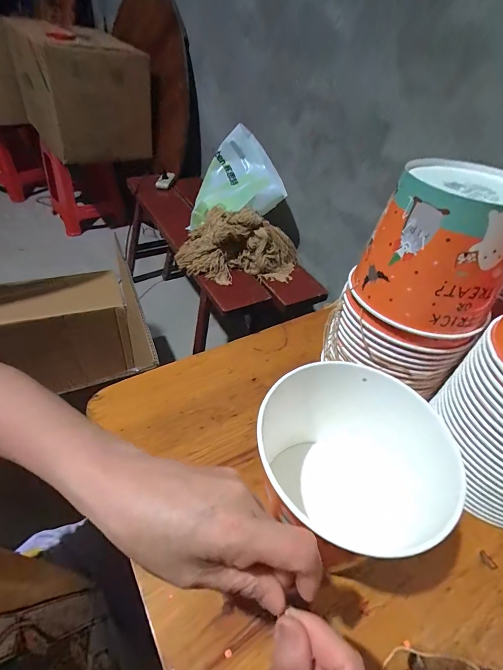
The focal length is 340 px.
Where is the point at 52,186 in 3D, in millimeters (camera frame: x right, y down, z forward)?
(-1138, -845, 1911)

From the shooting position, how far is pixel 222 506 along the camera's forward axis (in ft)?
0.605

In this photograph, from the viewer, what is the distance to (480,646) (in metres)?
0.288

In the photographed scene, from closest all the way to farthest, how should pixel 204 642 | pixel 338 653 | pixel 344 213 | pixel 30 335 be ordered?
pixel 338 653, pixel 204 642, pixel 30 335, pixel 344 213

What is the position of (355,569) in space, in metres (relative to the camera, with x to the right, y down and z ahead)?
(0.100, 0.226, 0.323)

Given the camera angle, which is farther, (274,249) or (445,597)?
(274,249)

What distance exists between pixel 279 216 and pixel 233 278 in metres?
0.390

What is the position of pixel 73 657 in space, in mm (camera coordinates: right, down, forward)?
(-128, 232, 240)

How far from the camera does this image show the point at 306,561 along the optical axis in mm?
177

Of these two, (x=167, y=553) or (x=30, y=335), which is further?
(x=30, y=335)

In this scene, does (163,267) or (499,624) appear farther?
(163,267)

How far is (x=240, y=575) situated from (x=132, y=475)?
3.38 inches

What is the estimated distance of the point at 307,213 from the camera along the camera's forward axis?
1.197 meters

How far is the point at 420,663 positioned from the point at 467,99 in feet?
3.170

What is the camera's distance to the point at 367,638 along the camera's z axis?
0.937 ft

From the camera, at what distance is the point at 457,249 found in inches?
11.87

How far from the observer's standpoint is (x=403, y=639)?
0.288 meters

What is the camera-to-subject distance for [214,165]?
1.178 m

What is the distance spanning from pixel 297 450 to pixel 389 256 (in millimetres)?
241

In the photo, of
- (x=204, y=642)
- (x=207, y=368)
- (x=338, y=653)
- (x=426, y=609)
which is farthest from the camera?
(x=207, y=368)

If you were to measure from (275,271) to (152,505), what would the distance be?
90.4cm

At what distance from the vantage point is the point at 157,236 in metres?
2.007

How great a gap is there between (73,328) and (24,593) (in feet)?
2.631
